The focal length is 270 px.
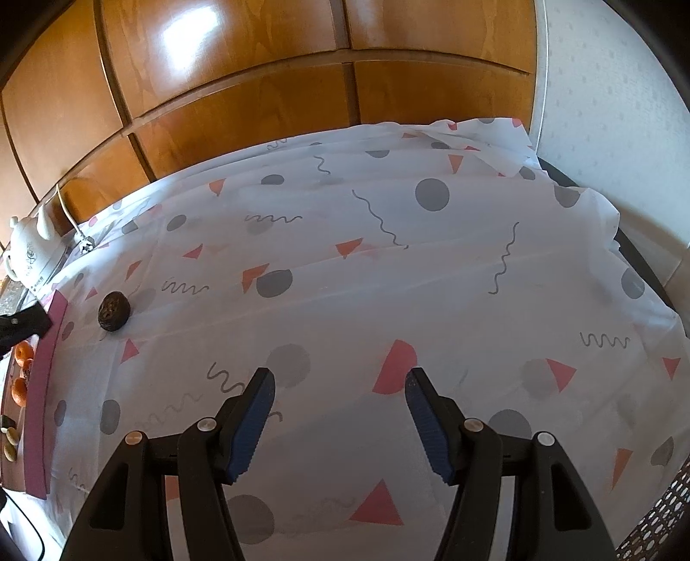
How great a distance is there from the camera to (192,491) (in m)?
0.046

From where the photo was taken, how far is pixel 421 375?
0.106m

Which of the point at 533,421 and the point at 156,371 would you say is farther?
the point at 156,371

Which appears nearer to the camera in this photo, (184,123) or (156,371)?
(156,371)

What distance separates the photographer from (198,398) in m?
0.152

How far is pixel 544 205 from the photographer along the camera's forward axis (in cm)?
17.5

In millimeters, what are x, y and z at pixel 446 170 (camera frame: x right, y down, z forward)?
(132, -162, 281)

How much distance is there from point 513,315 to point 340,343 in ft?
0.409

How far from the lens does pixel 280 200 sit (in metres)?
0.282

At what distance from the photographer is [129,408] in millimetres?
146

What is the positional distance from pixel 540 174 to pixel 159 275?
0.527 meters

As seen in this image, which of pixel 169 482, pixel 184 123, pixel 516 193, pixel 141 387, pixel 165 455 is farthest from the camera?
pixel 184 123

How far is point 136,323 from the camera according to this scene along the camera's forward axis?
0.660 ft

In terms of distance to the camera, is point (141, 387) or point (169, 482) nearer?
point (169, 482)

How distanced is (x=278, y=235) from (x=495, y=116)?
0.475m

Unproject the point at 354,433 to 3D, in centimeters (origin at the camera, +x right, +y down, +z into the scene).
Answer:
(0.8, 7.1, 13.0)

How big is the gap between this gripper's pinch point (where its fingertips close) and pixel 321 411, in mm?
30

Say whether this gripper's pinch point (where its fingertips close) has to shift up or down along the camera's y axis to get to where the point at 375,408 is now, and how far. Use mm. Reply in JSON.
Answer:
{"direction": "down", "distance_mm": 23}

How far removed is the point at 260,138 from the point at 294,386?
402mm

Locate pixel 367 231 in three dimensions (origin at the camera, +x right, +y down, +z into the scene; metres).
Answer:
(0.025, -0.063, 0.234)

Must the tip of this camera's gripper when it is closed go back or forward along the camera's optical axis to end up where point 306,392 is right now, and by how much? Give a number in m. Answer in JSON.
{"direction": "forward", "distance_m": 0.020}

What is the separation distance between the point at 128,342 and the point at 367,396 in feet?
0.711

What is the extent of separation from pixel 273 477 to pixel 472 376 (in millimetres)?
127

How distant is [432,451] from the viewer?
0.249ft

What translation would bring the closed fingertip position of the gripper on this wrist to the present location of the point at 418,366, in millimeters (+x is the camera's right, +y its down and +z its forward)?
(46, 2, 21)

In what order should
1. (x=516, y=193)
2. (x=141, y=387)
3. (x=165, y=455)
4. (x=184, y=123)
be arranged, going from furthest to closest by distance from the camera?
1. (x=184, y=123)
2. (x=516, y=193)
3. (x=141, y=387)
4. (x=165, y=455)

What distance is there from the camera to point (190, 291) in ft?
0.714
